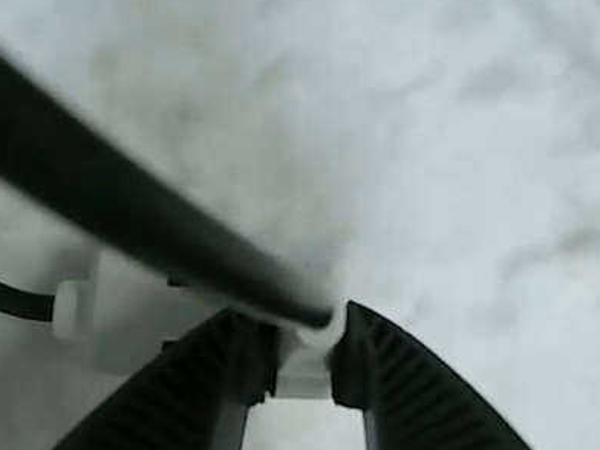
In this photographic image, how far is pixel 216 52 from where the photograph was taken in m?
0.145

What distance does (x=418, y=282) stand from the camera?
142mm

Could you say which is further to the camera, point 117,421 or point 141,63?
point 141,63

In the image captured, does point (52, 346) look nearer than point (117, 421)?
No

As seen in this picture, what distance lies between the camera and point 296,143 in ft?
0.472

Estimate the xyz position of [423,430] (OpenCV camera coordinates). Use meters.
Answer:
(0.017, 0.029, 0.097)

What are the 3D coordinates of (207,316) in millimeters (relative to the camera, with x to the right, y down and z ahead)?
(-17, 17, 131)

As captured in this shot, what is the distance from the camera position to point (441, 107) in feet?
0.475

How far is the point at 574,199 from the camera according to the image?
144mm

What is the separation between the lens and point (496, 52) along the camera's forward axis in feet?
0.479

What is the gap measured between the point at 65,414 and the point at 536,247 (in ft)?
0.328

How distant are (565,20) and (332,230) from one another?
0.067m

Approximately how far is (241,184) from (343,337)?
0.129 ft

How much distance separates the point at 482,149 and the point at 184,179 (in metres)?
0.062

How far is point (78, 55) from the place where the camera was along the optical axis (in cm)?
14.4

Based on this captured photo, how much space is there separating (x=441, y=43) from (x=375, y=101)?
1.9cm

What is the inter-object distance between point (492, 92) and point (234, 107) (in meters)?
0.054

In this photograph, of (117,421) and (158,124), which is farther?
(158,124)

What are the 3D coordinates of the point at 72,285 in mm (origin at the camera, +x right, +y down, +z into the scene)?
(-44, 12, 136)

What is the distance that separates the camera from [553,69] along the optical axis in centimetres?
14.6

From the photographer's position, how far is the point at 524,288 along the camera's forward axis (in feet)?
0.466
